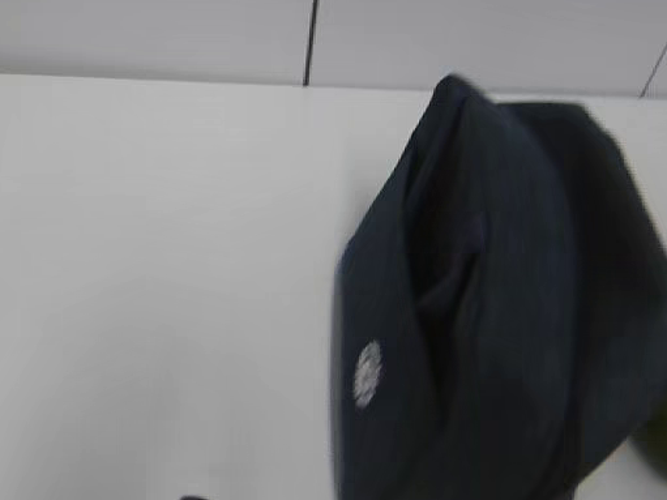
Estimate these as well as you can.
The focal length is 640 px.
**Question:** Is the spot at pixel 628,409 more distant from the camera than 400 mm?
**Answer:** no

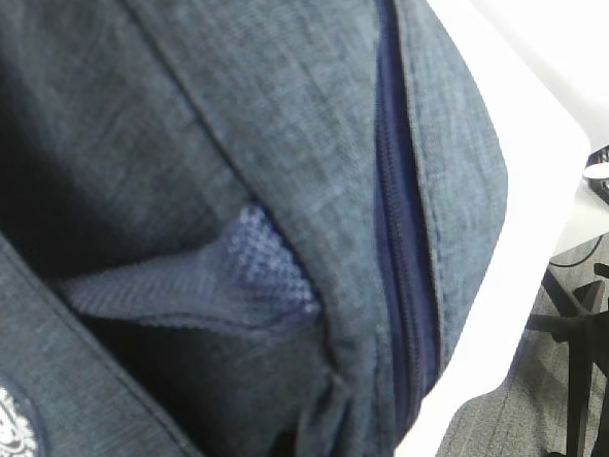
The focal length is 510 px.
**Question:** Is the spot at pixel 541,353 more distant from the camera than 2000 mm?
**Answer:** no

